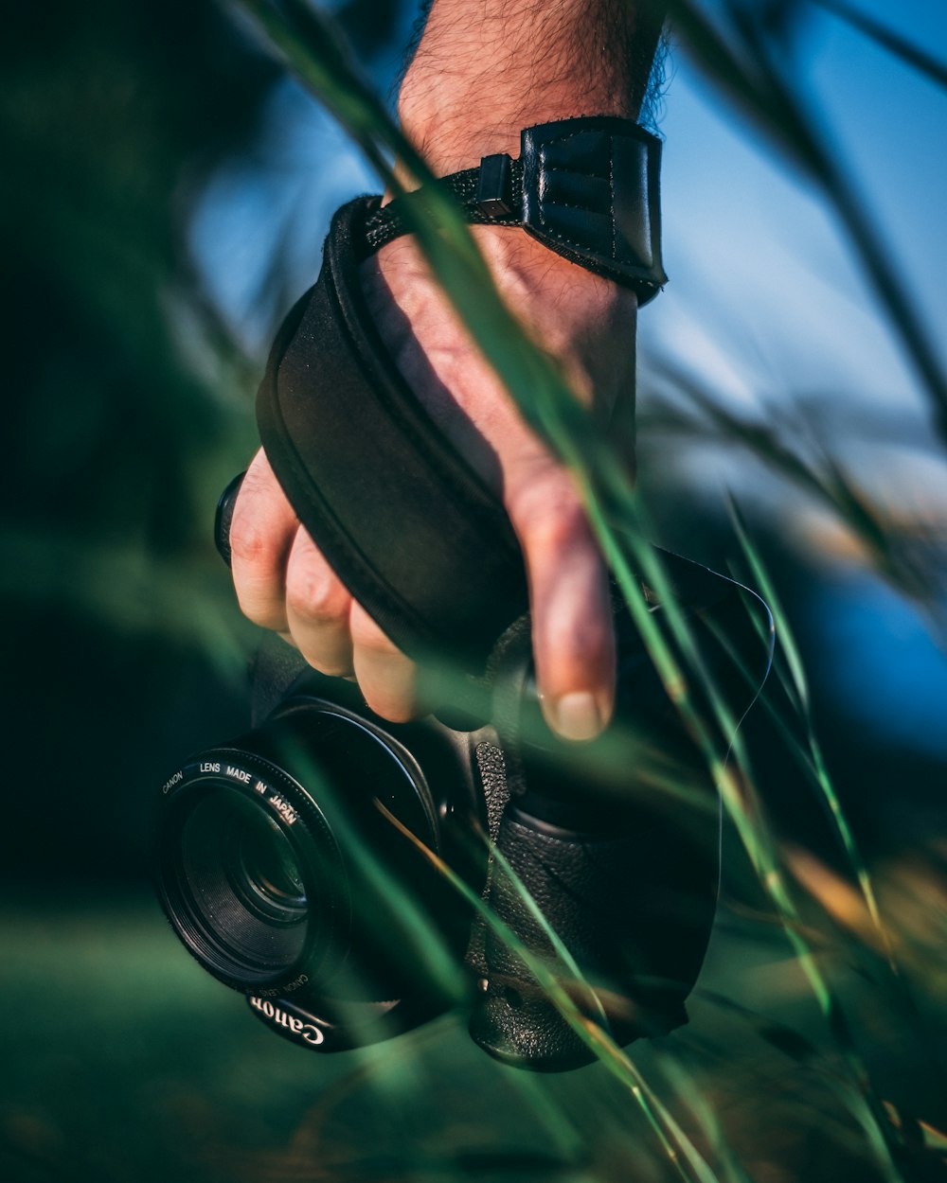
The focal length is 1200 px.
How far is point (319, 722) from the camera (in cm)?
31.0
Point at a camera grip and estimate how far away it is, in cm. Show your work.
Position in the image: (600, 930)
Edges: (493, 1055), (709, 819)
Apparent span = sqrt((709 - 493)^2 + (1055 - 819)^2) = 320 px
Actual span ≈ 7.0 cm
Distance from the camera = focal length * actual span / apparent span = 1200 * 7.0 / 320 = 26.2 cm
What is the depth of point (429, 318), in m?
0.266
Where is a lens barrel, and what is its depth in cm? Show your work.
Position in the image: (294, 853)
Edges: (247, 993), (342, 709)
Apparent span = sqrt((342 - 247)^2 + (993 - 709)^2) = 299 px
Actual span ≈ 7.5 cm
Distance from the camera = focal length * actual span / apparent span = 1200 * 7.5 / 299 = 30.1 cm
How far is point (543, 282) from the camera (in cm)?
27.9
